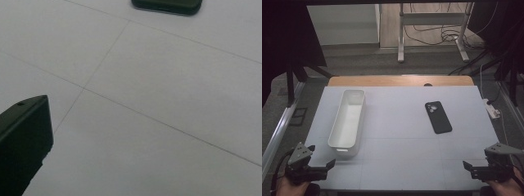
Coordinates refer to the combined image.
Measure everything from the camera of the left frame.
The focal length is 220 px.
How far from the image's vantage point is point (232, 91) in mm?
194

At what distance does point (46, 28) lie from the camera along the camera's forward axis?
0.818 ft

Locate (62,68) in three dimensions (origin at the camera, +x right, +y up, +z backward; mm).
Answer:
(-69, 30, -224)

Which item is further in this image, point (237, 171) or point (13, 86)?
point (13, 86)

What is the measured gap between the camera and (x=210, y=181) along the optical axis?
0.166m

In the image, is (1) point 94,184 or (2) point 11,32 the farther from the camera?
(2) point 11,32

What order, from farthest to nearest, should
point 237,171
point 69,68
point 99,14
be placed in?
point 99,14 > point 69,68 > point 237,171

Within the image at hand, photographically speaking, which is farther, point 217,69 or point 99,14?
point 99,14

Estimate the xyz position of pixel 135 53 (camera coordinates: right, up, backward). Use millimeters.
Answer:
(5, 45, -222)

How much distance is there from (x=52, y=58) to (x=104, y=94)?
0.241 feet

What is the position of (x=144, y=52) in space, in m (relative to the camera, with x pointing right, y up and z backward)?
(0.014, 0.047, -0.222)

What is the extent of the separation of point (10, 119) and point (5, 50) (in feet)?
0.667

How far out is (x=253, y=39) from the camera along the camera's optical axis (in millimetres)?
216

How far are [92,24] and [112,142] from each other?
0.136m

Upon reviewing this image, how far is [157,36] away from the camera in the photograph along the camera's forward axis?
22.9 cm

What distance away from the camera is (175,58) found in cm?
21.5

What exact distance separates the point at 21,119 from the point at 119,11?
0.207m

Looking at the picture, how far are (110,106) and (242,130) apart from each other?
11.4 centimetres

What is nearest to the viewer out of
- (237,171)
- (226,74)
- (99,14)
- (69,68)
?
(237,171)

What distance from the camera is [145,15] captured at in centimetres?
24.3

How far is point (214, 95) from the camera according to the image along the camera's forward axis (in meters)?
0.195

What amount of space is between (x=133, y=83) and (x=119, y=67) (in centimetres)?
2.3

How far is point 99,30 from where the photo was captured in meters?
0.240
